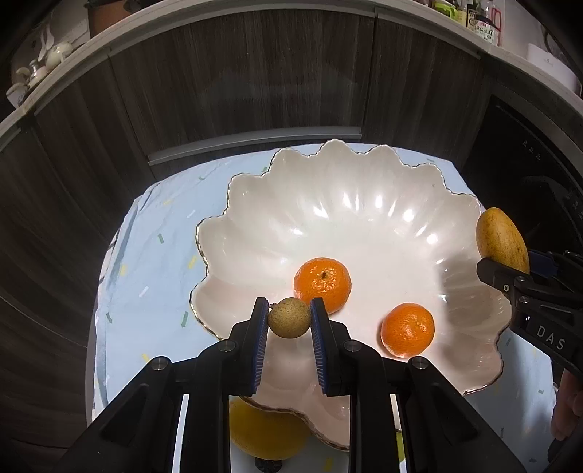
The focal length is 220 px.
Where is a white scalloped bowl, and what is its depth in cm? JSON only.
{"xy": [364, 218], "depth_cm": 24.5}
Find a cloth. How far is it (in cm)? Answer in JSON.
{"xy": [153, 291], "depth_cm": 20.1}
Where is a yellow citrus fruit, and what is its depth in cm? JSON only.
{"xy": [266, 433], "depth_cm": 9.9}
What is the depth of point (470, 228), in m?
0.181
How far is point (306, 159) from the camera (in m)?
0.231
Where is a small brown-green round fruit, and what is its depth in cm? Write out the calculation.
Position in the image: (290, 317)
Edge pixels: (289, 297), (289, 338)
Size in the image = 338 - 297 = 41 px
True size ~ 2.1 cm
Distance = focal length * true size / size in the image = 220 * 2.1 / 41 = 11.3 cm
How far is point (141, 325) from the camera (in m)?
0.178
